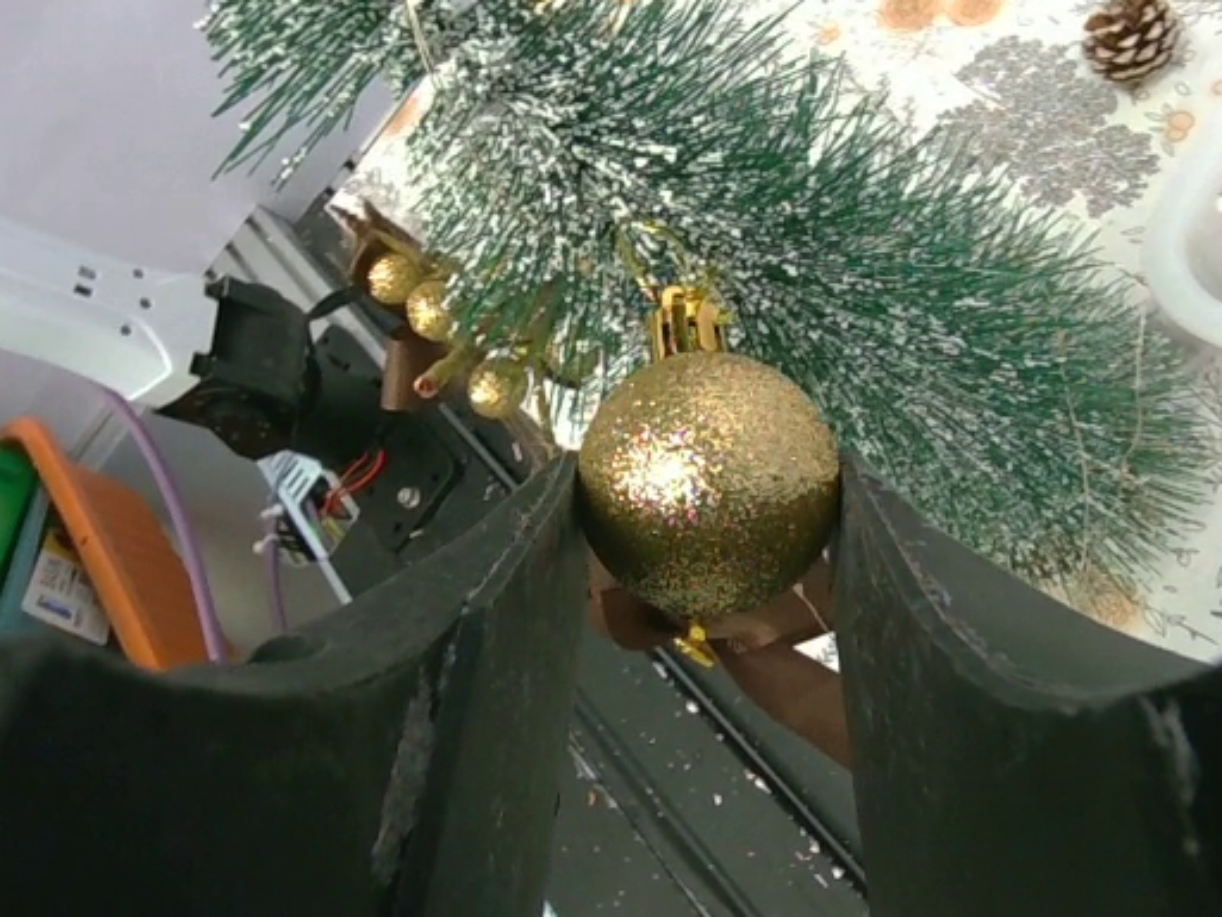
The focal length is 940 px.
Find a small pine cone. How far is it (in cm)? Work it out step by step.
Pixel: (1137, 29)
Edge pixels: (1109, 3), (1156, 72)
Apparent size = sqrt((1156 - 1109)^2 + (72 - 3)^2) = 83 px
Real size ≈ 4.0 cm
Depth = focal length * real size / apparent size = 940 * 4.0 / 83 = 45.3 cm
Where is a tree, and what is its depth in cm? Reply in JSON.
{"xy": [606, 148], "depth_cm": 16.6}
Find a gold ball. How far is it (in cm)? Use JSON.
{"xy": [501, 382], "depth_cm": 20.6}
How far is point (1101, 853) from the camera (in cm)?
3.3
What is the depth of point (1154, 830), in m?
0.03
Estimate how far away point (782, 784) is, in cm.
41.6
